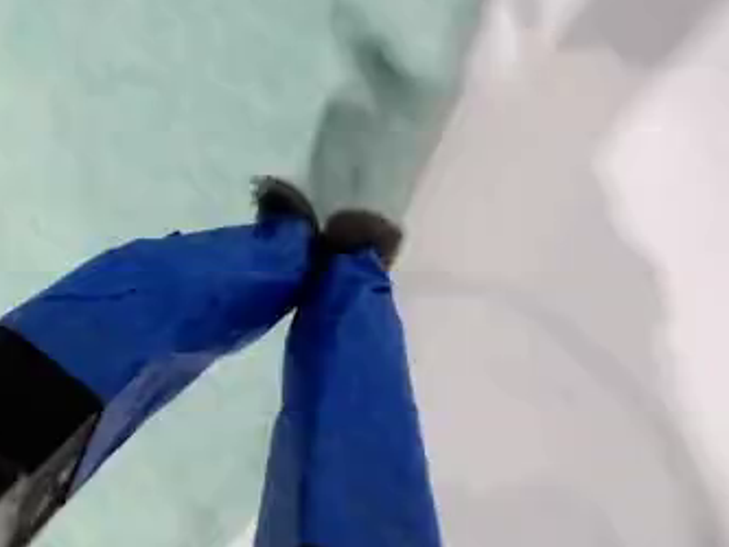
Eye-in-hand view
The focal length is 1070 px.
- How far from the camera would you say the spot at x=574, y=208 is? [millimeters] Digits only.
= 211
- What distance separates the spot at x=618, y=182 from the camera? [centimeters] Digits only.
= 20.6
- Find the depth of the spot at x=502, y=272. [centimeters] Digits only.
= 22.1
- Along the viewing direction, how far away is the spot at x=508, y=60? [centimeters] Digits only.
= 21.8
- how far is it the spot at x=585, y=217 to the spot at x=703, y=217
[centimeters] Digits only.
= 2.2
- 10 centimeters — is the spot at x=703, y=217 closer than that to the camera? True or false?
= false
